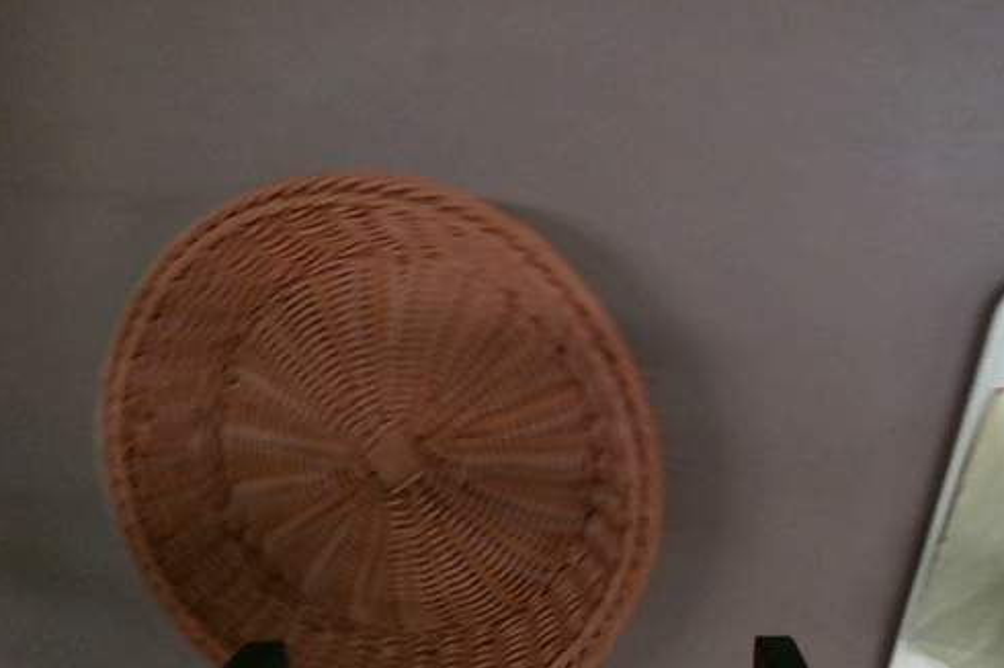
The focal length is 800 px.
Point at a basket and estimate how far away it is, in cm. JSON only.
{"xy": [382, 460], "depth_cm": 43.2}
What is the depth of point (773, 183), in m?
0.39
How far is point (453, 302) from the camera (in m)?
0.41
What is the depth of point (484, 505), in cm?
42.5
